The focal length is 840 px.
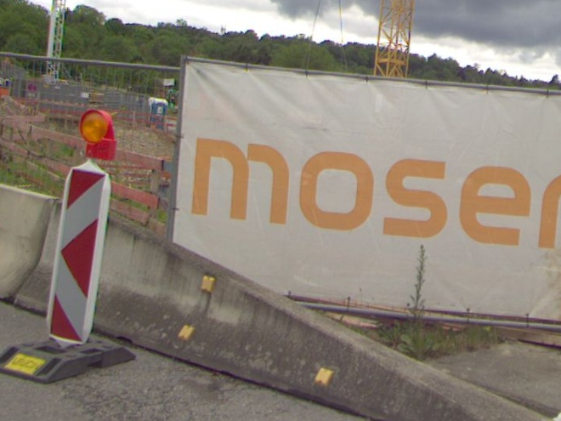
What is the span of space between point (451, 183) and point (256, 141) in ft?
5.14

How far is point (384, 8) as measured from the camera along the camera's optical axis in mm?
57281

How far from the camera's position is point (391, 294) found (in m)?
6.63

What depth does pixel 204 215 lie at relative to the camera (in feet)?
22.7

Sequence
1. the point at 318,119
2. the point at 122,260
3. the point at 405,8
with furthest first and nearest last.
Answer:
the point at 405,8
the point at 318,119
the point at 122,260

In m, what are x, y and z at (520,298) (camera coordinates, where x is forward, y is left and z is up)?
(6.49, -1.91, -0.68)

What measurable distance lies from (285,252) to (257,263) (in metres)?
0.25

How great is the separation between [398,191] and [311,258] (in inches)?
33.3

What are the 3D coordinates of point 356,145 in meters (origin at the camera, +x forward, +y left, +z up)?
(6.56, -0.61, 0.48)

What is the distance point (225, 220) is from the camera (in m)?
6.86

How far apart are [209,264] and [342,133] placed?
4.87 feet

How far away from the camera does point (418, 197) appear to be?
6501 mm

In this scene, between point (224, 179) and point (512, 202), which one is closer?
point (512, 202)

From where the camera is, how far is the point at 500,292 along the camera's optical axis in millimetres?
6513

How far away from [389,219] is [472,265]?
74 cm

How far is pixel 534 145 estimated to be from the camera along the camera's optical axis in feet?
20.7

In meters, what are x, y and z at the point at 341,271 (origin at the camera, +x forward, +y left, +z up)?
(6.70, -0.49, -0.47)

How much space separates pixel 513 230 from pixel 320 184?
1.55m

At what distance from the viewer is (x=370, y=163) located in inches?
258

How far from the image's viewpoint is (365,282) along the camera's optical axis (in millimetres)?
6700

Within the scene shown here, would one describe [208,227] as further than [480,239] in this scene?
Yes

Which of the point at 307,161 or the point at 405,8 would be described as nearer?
the point at 307,161

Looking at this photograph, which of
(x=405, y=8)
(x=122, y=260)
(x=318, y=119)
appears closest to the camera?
(x=122, y=260)
